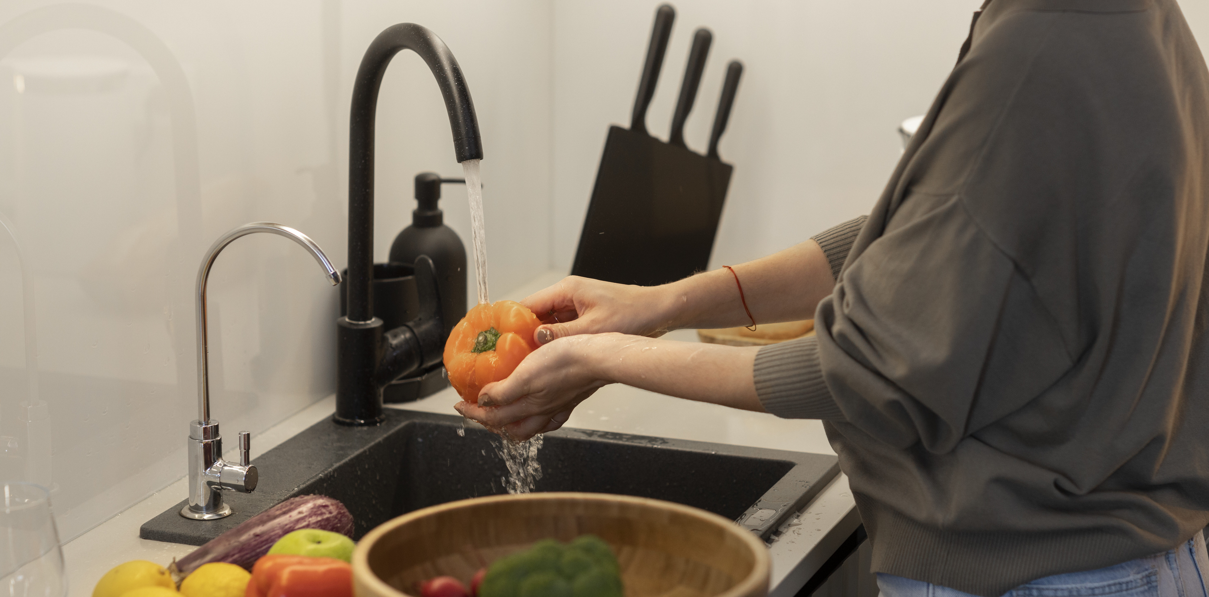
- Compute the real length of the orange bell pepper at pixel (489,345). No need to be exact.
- Approx. 9cm
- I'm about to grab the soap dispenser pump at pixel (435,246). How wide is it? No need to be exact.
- Approx. 7cm
